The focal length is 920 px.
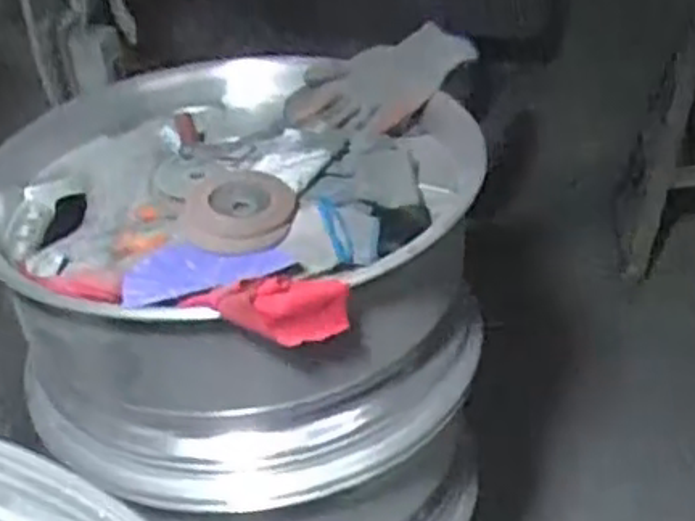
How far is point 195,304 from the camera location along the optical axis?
0.706 m

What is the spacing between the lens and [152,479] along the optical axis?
83.0 cm

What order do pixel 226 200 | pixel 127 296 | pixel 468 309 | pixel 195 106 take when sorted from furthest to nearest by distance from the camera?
pixel 195 106
pixel 468 309
pixel 226 200
pixel 127 296

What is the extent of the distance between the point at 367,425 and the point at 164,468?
189mm

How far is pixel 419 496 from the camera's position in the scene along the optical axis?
953mm

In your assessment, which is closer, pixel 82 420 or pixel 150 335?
pixel 150 335

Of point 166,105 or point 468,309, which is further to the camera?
point 166,105

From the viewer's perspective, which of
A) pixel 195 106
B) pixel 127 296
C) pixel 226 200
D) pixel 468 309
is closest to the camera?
pixel 127 296

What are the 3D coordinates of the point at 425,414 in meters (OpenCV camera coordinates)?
(0.077, 0.152, 0.904)

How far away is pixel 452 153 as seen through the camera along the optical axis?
0.902 metres

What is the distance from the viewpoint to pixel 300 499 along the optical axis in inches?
32.73

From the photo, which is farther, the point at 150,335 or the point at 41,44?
the point at 41,44

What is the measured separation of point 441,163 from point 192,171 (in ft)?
0.790

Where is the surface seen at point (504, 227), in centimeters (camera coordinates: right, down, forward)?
(32.1, -6.7, 189.4)

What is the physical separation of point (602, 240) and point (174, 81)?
0.996 meters

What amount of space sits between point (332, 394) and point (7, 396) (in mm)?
506

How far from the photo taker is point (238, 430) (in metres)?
0.807

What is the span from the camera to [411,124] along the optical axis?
0.944 m

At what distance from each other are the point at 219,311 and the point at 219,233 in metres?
0.096

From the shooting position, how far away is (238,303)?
70.5 centimetres

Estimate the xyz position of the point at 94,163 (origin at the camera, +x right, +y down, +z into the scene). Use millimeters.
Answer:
(-259, -99, 948)

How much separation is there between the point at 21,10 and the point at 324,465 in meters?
0.627

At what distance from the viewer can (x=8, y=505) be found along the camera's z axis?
19.64 inches
